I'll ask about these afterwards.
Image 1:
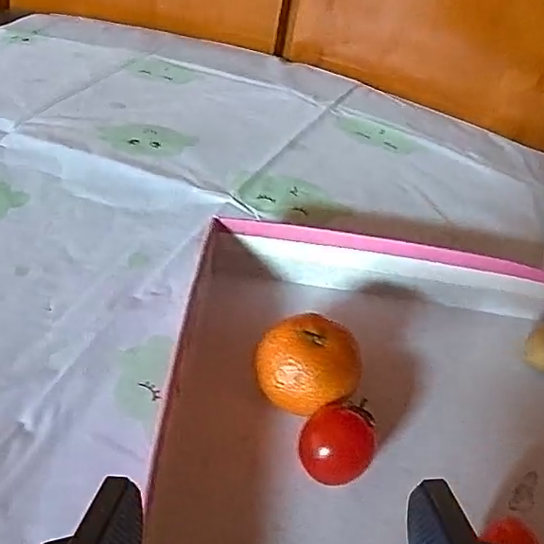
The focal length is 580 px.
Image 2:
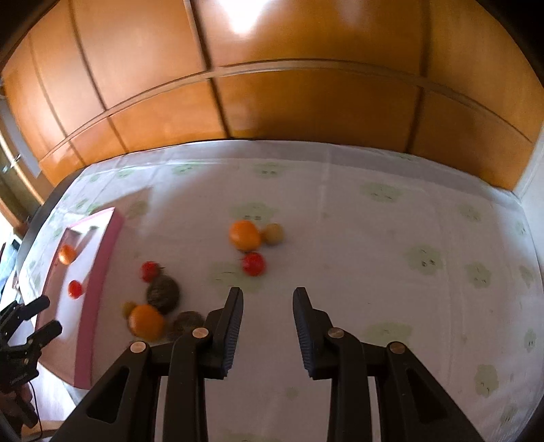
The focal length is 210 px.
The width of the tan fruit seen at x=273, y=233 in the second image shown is 26 millimetres.
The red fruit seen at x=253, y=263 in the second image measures 25 millimetres across.
